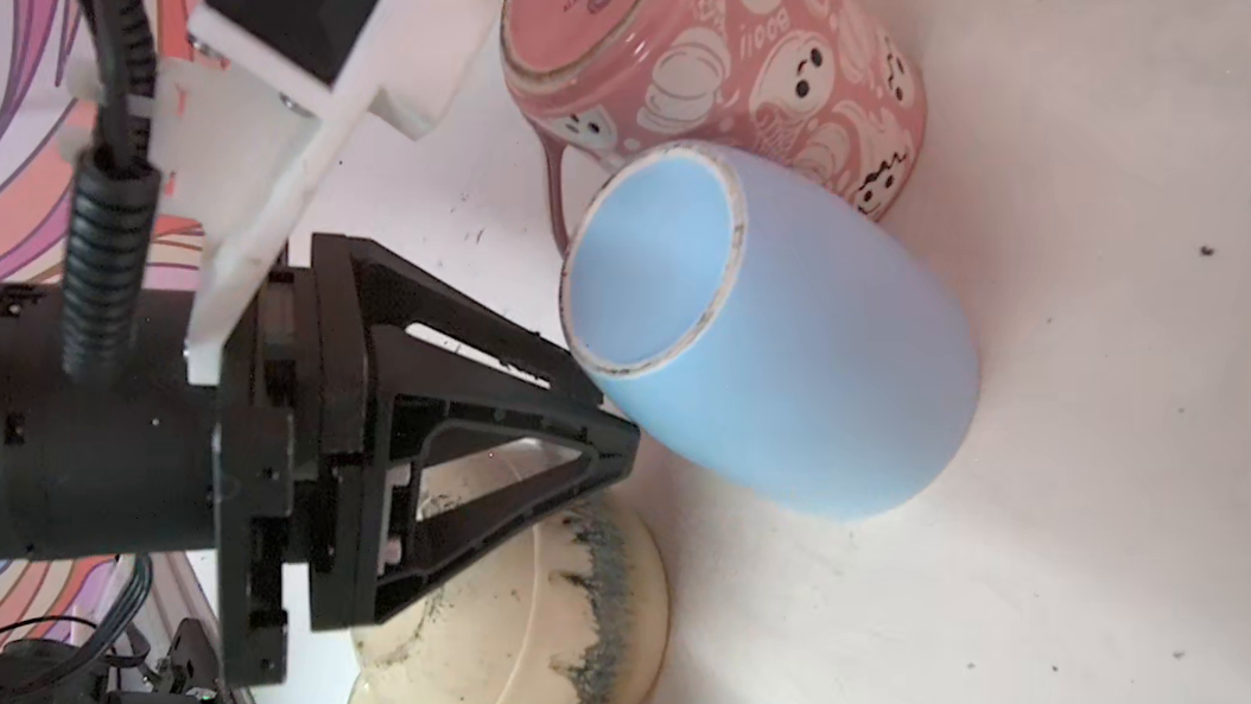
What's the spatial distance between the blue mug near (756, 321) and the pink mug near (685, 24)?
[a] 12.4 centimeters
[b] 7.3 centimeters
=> b
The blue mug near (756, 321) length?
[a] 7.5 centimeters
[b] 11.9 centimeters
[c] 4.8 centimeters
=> b
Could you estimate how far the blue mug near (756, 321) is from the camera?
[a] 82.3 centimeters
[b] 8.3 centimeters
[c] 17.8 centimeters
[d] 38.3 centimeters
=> c
